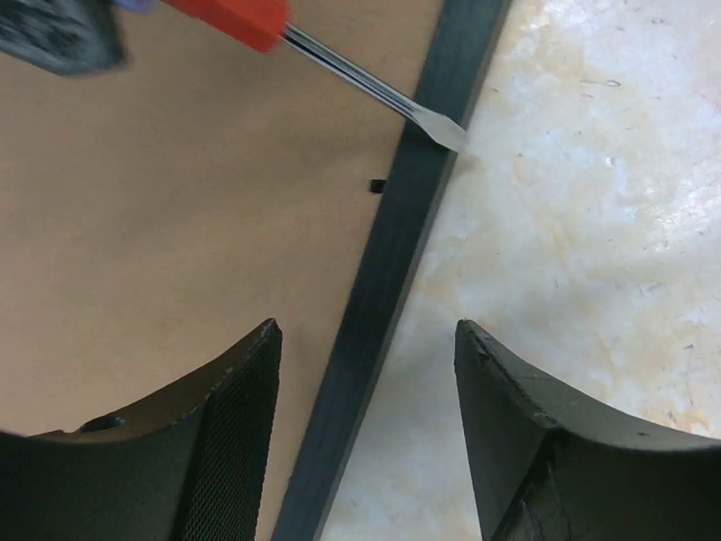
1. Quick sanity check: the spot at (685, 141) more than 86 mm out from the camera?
yes
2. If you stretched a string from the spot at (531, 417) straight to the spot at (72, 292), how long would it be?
roughly 199 mm
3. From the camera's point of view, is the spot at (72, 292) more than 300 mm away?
no
